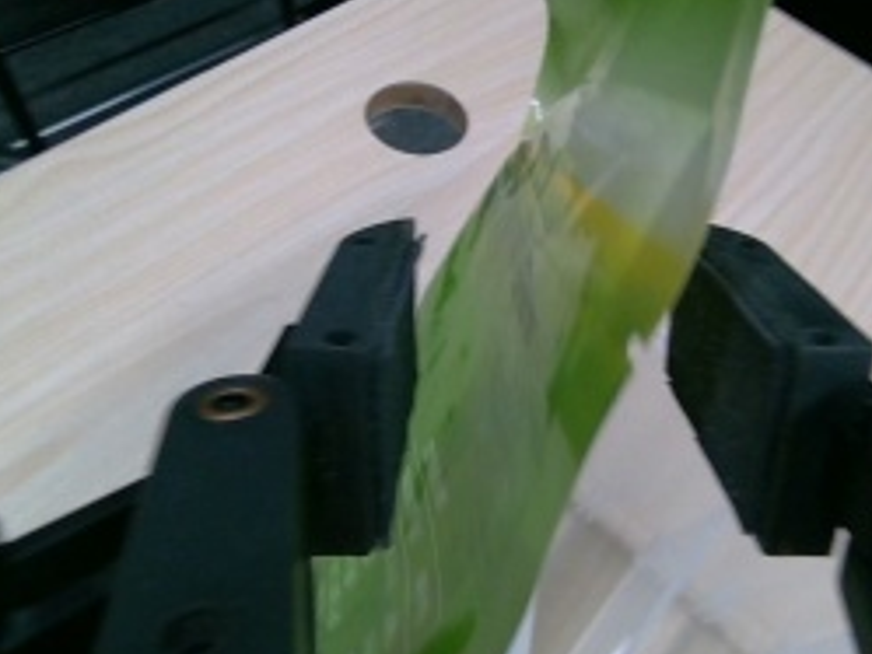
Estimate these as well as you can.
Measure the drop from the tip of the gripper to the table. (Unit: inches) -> I'd estimate 6.6 inches.
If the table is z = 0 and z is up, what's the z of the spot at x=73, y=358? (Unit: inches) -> It's 0.0 inches up.
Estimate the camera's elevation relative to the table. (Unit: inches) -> It's 10.2 inches up.
